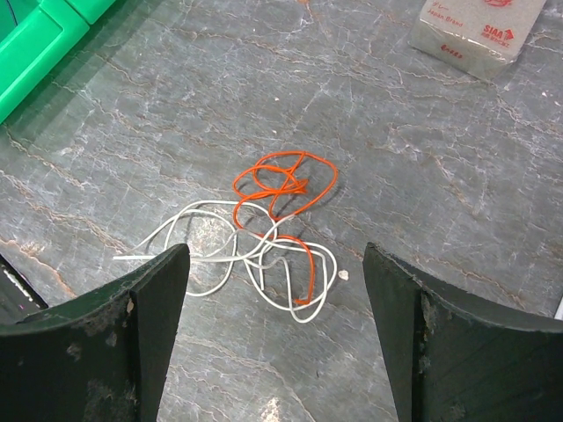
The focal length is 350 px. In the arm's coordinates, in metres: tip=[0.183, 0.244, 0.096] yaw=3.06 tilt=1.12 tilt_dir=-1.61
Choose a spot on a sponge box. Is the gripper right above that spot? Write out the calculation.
Sponge box: at (478, 35)
Where the gripper would land: (285, 267)
Gap right in the image ≈ 0.130 m
Gap up in the image ≈ 0.147 m
Image right, in the arm's axes = (cos(yaw), sin(yaw)) = (cos(3.06), sin(3.06)) = (-0.997, 0.082)
Image up, in the arm's axes = (-sin(yaw), cos(yaw)) = (-0.082, -0.997)
Move = gap right × image right + gap up × image up = 0.130 × (-0.997, 0.082) + 0.147 × (-0.082, -0.997) = (-0.142, -0.136) m
New position = tip + move = (0.183, 0.244) + (-0.142, -0.136) = (0.041, 0.108) m
Length of the move = √((-0.142)² + (-0.136)²) = 0.197 m
Lined up (within 0.02 m)? 0.197 ≥ 0.02, so no
